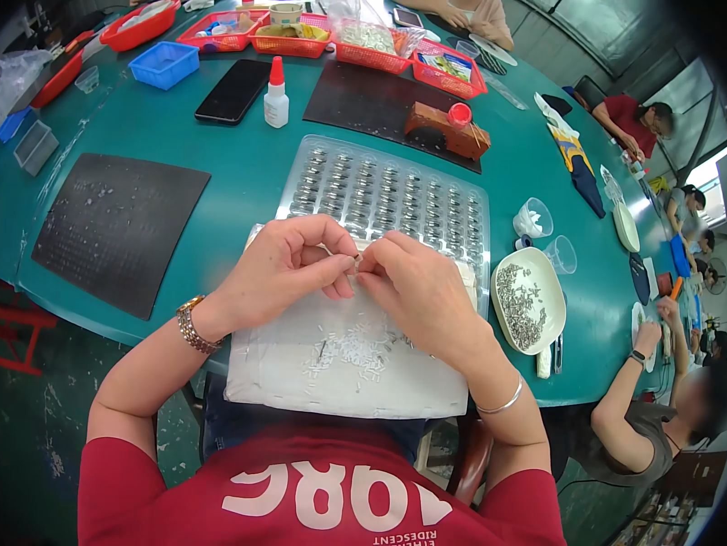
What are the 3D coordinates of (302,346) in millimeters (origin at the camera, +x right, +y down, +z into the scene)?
(-58, 69, 253)

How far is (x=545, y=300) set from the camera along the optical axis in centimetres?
37.9

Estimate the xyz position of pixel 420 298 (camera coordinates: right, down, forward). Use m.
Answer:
(0.045, 0.020, 0.217)

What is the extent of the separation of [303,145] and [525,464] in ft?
1.598

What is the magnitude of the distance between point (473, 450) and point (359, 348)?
0.931ft

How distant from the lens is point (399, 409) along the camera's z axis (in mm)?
257

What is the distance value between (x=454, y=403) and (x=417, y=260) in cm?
17.3

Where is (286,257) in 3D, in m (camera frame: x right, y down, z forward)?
(-0.061, -0.012, 0.216)

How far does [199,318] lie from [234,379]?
73 mm

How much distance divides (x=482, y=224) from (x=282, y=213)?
0.858 feet

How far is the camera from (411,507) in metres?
0.184

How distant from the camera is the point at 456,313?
222 millimetres

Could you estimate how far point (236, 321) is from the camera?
204 millimetres

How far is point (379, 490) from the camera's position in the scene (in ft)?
0.674

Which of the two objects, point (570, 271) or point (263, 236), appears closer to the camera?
point (263, 236)

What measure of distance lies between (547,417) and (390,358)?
65.6cm

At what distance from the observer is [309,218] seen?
21.8 centimetres

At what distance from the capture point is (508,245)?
16.44 inches

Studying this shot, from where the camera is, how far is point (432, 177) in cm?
36.0
